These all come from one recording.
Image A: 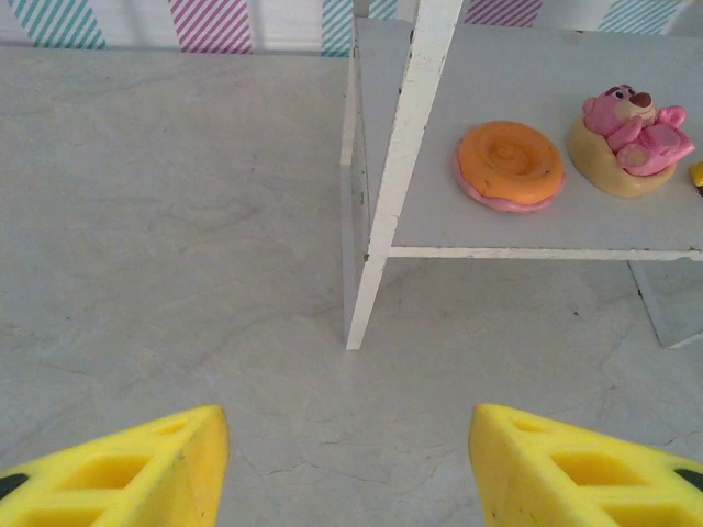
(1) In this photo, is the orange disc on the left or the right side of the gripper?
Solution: right
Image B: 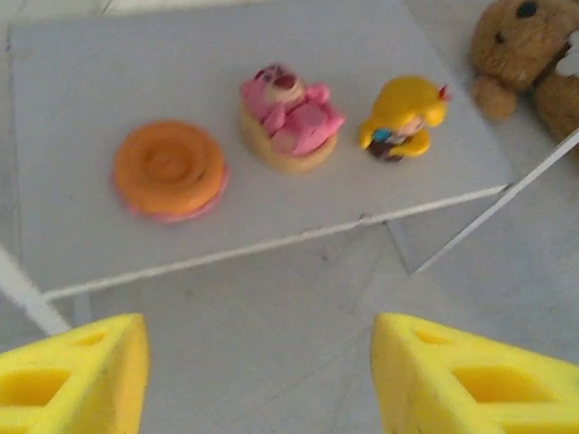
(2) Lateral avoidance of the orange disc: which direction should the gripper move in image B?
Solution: right
